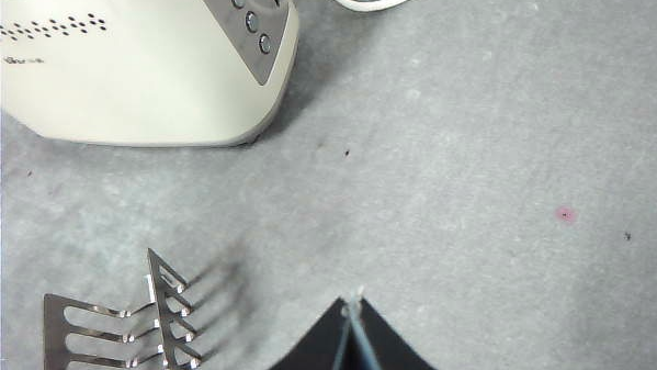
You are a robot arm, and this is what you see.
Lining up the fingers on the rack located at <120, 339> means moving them 18 centimetres to the left and 15 centimetres down.
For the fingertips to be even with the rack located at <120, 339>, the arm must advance 19 centimetres.
